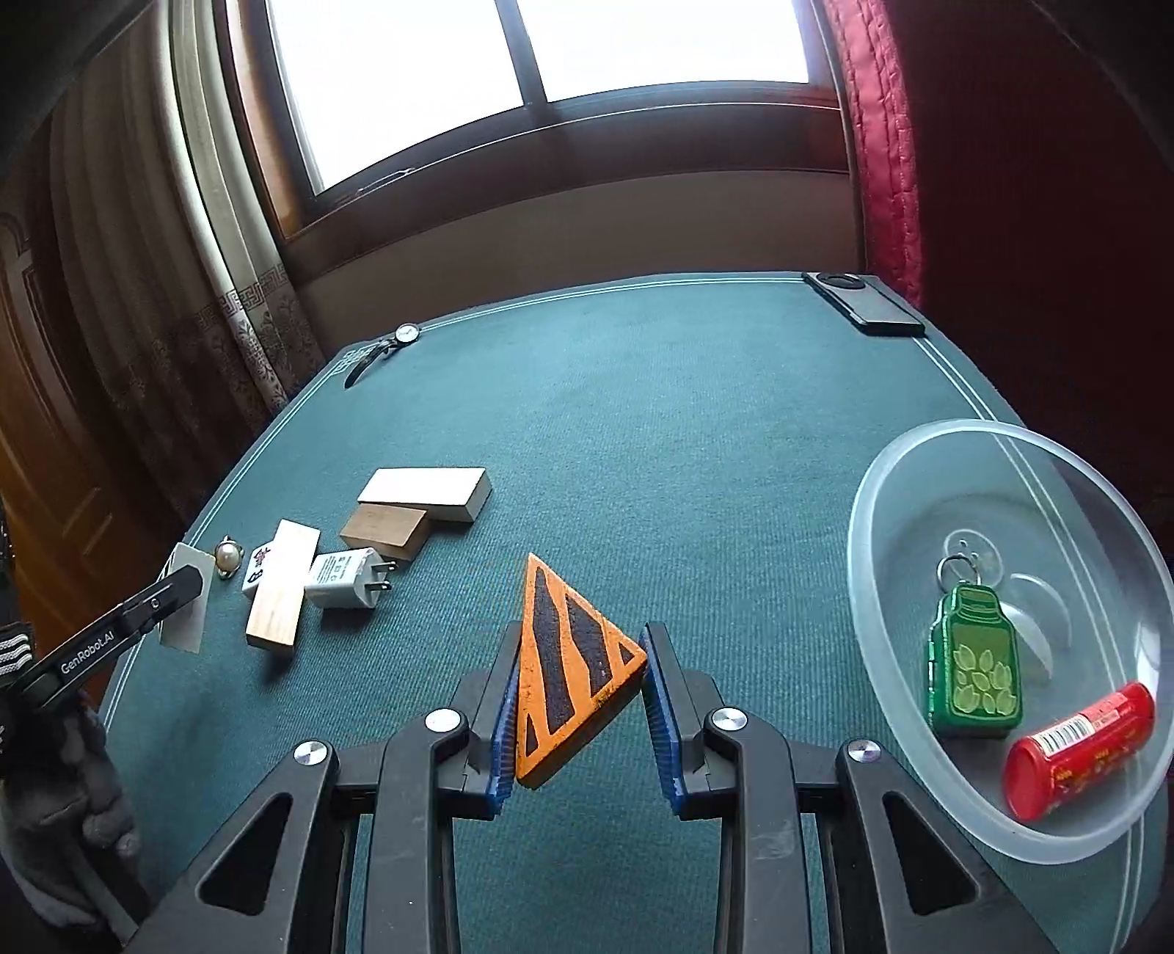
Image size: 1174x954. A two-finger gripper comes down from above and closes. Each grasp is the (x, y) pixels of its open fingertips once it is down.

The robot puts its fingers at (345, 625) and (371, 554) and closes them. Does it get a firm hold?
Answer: Yes

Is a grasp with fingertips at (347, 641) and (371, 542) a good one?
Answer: Yes

